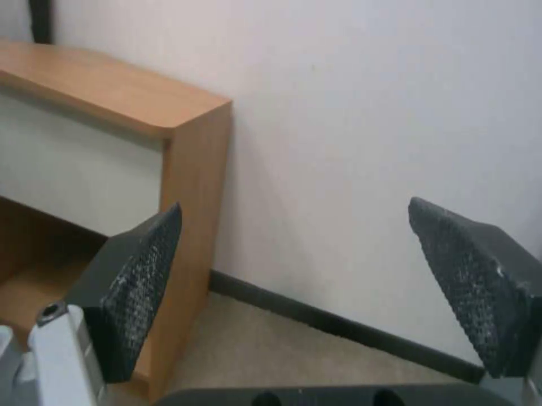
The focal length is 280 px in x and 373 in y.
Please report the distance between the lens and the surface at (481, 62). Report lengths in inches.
Looking through the camera, the surface at (481, 62) is about 24 in away.
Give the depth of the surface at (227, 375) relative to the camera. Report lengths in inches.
The camera sees the surface at (227, 375) at a depth of 26 in.
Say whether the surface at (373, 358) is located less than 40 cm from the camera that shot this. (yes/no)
no
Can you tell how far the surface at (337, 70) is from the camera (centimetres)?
The z-distance from the camera to the surface at (337, 70) is 64 cm.
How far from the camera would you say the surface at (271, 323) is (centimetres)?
The surface at (271, 323) is at a depth of 82 cm.
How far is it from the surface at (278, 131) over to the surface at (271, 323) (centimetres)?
The direct distance between the surface at (278, 131) and the surface at (271, 323) works out to 43 cm.
